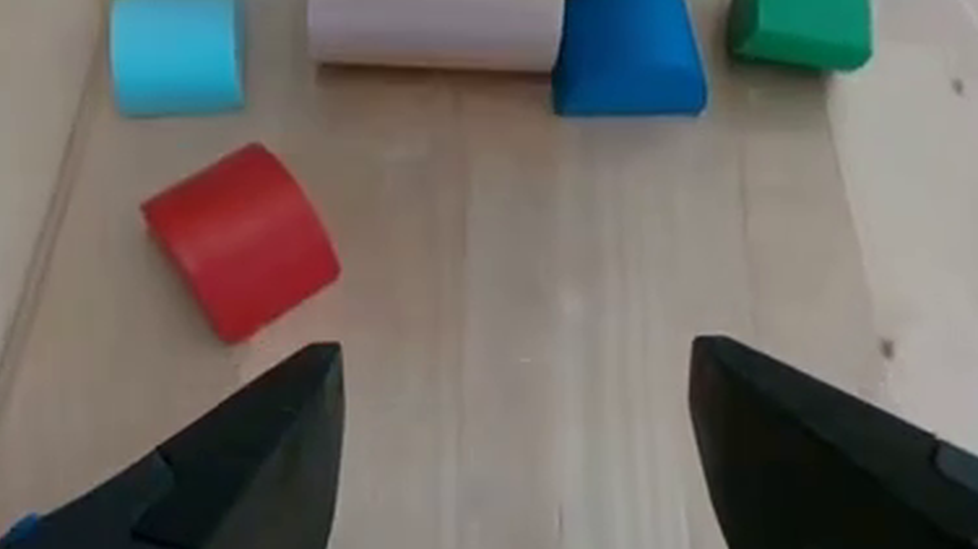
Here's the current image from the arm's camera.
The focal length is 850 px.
In this image, the blue block at (630,61) sits on the gripper's right.
To center the green block at (799,22) on the tool axis, the gripper moves 8.1 cm to the right and 3.1 cm up.
To bring the tool in line with the plain wood cylinder at (412,6), nudge it left.
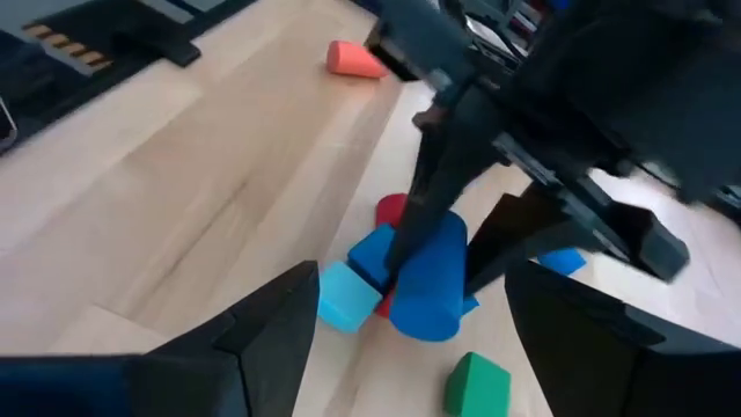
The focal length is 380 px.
In this image, the blue cylinder at (428,297) sits on the gripper's right.
To center the green block on the tool axis, the gripper moves 4.9 cm to the right and 11.1 cm down.
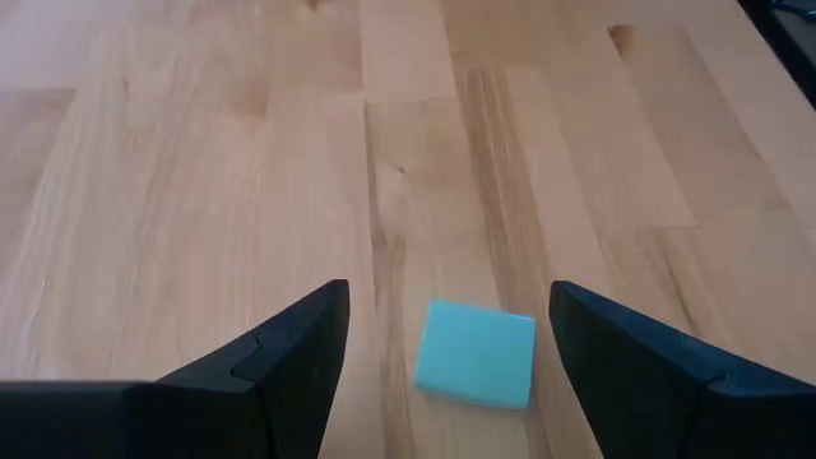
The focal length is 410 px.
To center the blue block on the tool axis, the gripper moves 1.0 cm to the right and 2.8 cm down.
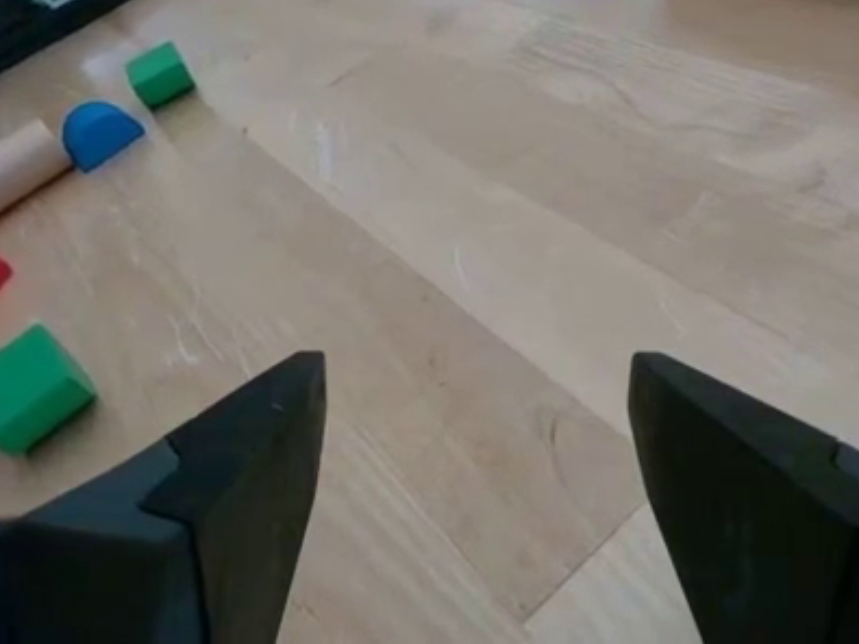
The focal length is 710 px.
To center the green cube at (31,386) on the tool axis, the gripper moves 13.1 cm to the left and 6.2 cm down.
